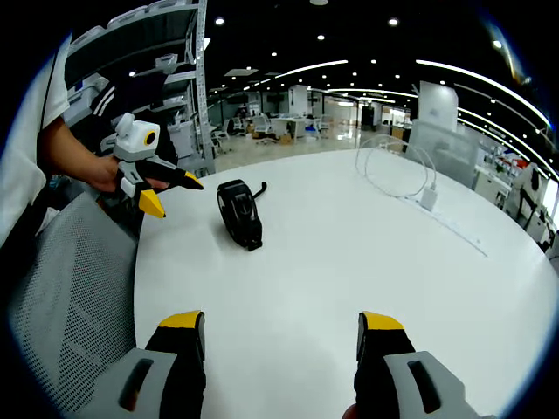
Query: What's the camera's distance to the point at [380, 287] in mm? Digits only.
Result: 198
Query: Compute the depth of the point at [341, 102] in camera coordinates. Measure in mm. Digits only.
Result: 4650
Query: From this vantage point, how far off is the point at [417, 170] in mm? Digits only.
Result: 611
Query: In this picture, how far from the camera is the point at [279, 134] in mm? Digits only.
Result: 4446
